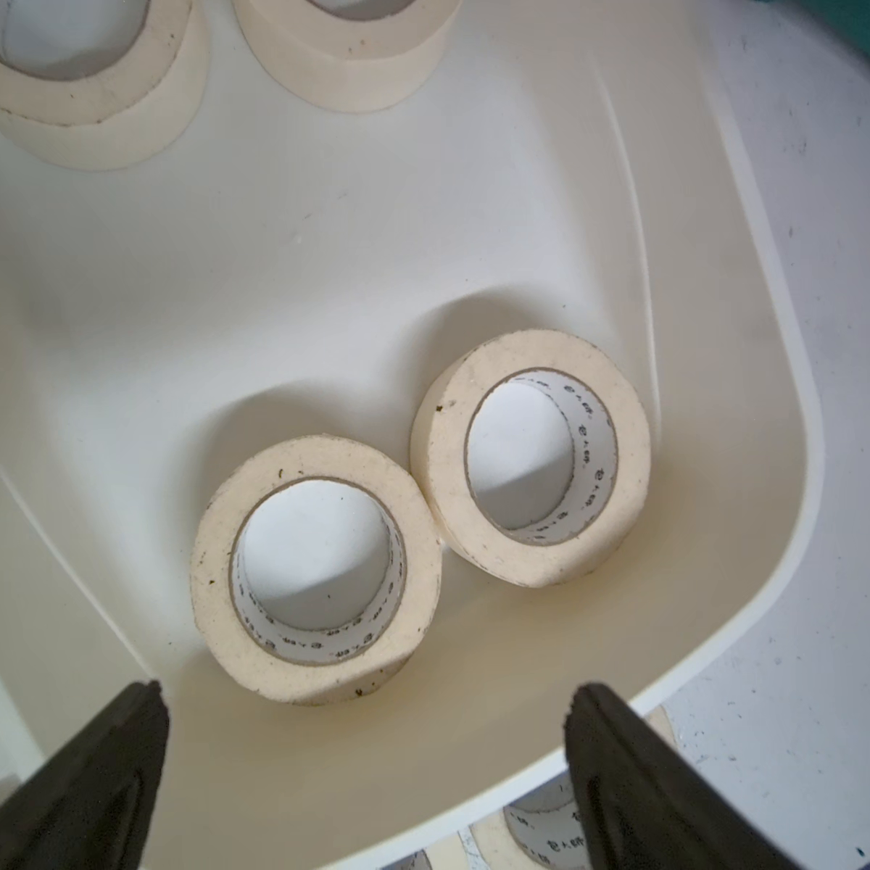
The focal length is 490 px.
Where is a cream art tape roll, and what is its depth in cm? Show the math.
Position in the image: (354, 61)
Edge pixels: (256, 56), (442, 56)
Span in pixels = 442 - 256 = 186 px
Real span ~ 9.2 cm
Depth = focal length * real span / span in pixels = 490 * 9.2 / 186 = 24.2 cm
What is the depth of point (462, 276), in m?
0.264
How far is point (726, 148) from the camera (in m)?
0.198
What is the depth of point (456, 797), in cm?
17.8
